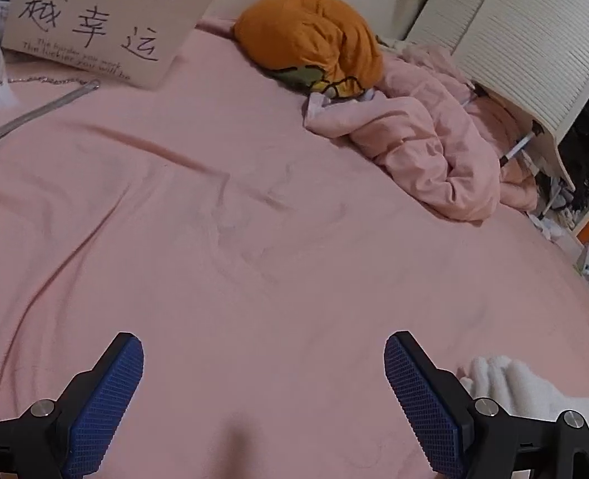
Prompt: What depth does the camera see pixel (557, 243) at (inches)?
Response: Pixel (557, 243) sits about 48.7 in away.

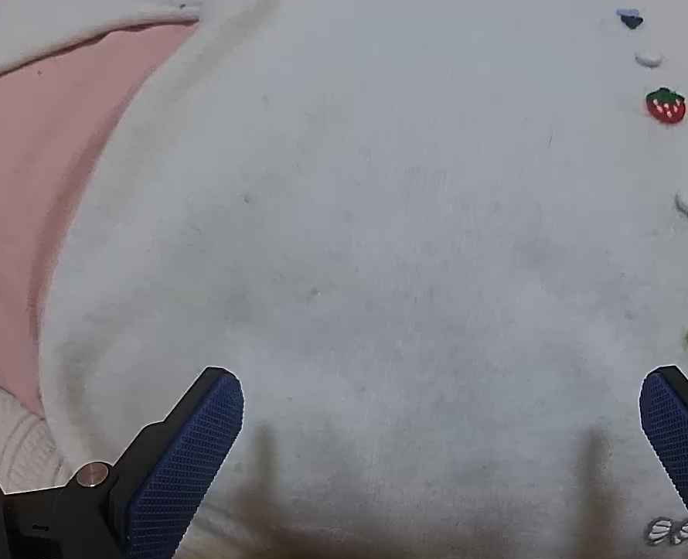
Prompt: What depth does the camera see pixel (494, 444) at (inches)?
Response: Pixel (494, 444) sits about 5.4 in away.

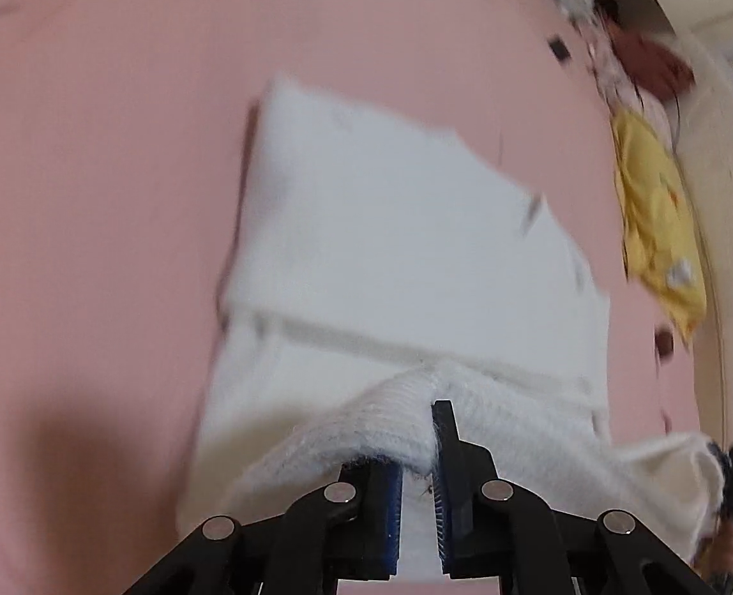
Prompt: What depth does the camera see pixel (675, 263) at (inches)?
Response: Pixel (675, 263) sits about 25.2 in away.

